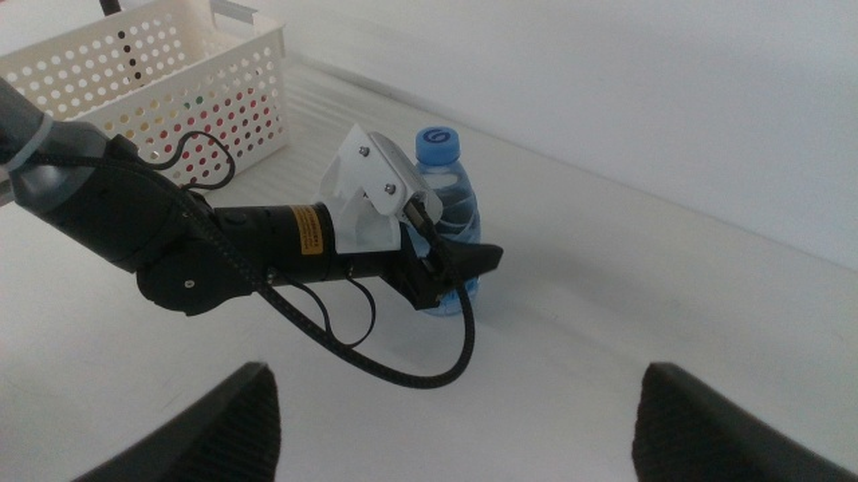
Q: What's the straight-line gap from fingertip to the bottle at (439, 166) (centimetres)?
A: approx. 30.9 centimetres
